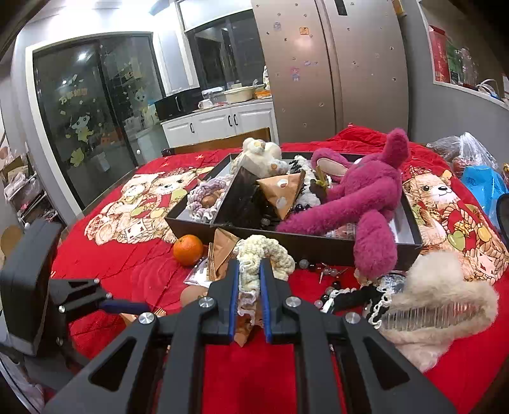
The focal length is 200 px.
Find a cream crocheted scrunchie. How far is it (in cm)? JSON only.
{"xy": [264, 251], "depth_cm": 14.1}
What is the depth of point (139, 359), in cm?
4.4
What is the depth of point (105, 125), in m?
1.357
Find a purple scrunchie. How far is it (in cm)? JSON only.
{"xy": [203, 191], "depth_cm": 26.0}
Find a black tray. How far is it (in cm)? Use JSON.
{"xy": [318, 246], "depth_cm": 17.8}
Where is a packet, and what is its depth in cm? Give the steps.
Pixel: (283, 191)
Opposite edges: (281, 175), (289, 214)
Apparent span = √((289 − 281)² + (214 − 175)²) = 40 px
Physical span ≈ 4.4 cm
Depth = focal length × physical span ÷ apparent span = 200 × 4.4 ÷ 40 = 22.0 cm
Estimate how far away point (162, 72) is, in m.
1.770
